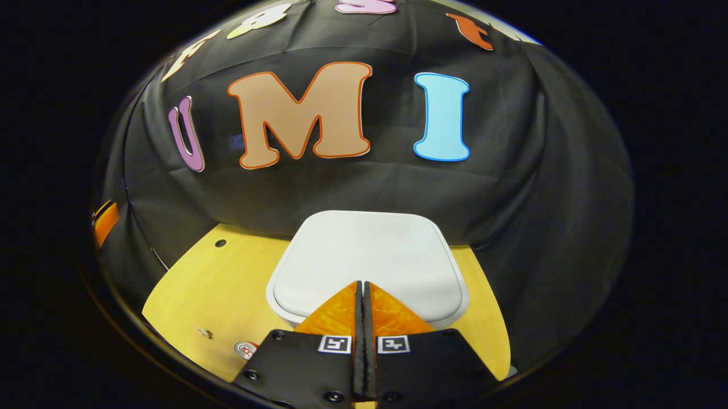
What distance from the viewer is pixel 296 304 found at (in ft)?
0.45

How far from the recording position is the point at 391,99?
361 millimetres

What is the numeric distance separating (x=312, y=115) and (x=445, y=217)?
491 mm

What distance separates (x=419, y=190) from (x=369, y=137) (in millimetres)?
209

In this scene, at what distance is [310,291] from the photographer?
0.15 metres

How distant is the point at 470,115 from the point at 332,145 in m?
0.39

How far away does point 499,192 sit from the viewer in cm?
46.6

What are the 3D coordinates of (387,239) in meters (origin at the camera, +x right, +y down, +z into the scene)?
(0.030, 0.043, 0.231)

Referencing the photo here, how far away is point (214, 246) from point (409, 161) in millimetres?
785

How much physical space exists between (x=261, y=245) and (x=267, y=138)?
430mm

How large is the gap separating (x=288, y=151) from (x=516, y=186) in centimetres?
71.9

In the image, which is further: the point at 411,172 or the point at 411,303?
the point at 411,172

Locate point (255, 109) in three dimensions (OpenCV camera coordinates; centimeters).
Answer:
(-27.3, -28.4, 32.3)

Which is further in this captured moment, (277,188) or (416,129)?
(277,188)

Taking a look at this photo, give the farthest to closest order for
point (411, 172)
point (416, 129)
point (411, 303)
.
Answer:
1. point (411, 172)
2. point (416, 129)
3. point (411, 303)

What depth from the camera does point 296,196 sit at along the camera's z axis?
19.55 inches

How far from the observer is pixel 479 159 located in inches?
16.69

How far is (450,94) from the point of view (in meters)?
0.34

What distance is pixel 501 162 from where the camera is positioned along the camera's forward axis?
1.371ft

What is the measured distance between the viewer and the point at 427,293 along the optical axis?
5.94 inches

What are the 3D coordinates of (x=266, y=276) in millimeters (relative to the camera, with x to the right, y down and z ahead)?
(-299, 230, 461)

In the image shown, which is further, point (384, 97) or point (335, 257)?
point (384, 97)

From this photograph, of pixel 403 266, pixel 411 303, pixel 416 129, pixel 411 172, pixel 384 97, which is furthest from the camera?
pixel 411 172
